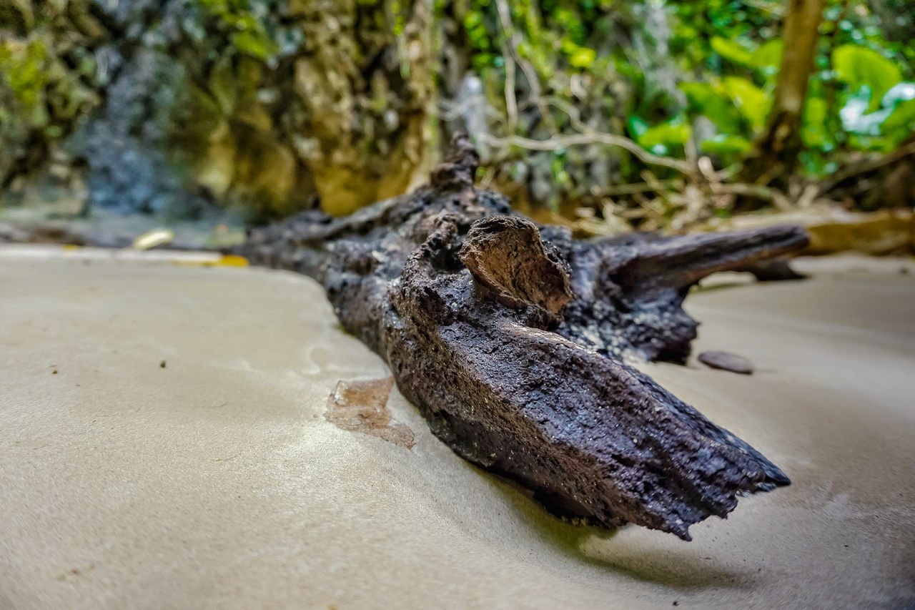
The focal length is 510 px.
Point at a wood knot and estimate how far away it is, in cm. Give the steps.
Position in the image: (516, 264)
Opposite edges: (470, 229), (566, 302)
Span in pixels = sqrt((566 - 470)^2 + (302 - 229)^2) = 121 px
Actual span: about 15.0 cm
Distance = focal length * actual span / span in pixels = 510 * 15.0 / 121 = 63.2 cm
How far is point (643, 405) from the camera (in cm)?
51.0
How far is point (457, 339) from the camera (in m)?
0.61
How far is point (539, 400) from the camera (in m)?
0.54
